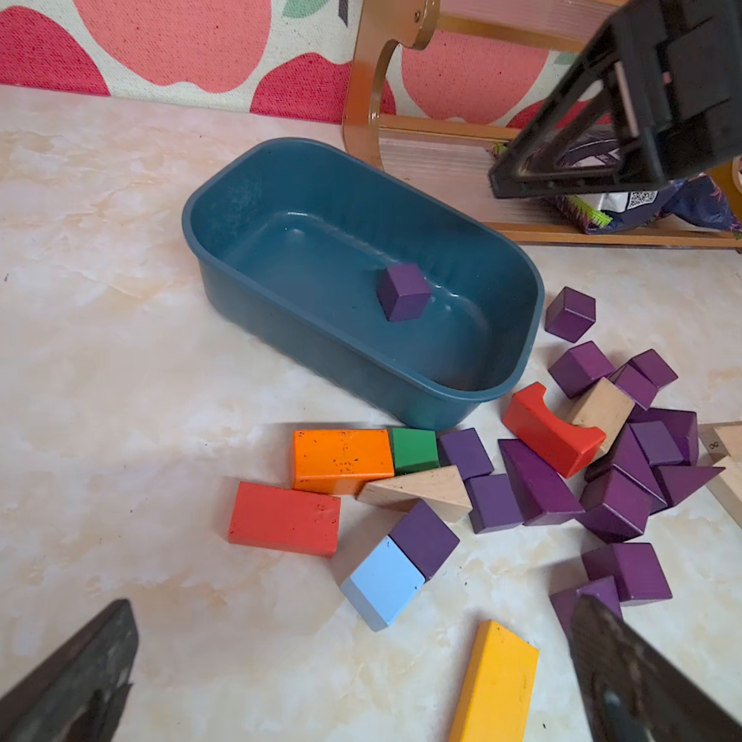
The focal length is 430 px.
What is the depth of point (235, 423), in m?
0.28
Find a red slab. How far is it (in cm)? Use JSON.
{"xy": [565, 444], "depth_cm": 28.1}
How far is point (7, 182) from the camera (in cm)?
34.8
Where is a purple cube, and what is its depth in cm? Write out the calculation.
Location: (404, 293)
Edge pixels: (377, 296), (429, 288)
Size in the image = √((429 - 377)² + (296 - 288)²) = 53 px
Real size ≈ 4.1 cm
Distance = focal length · real size / size in the image = 430 · 4.1 / 53 = 33.3 cm
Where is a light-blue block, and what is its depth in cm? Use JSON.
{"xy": [383, 585], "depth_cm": 21.7}
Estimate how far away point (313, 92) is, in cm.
50.5
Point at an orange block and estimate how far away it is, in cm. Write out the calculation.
Location: (340, 460)
Edge pixels: (292, 462), (392, 462)
Size in the image = 392 - 292 = 100 px
Real size ≈ 5.9 cm
Distance = focal length · real size / size in the image = 430 · 5.9 / 100 = 25.4 cm
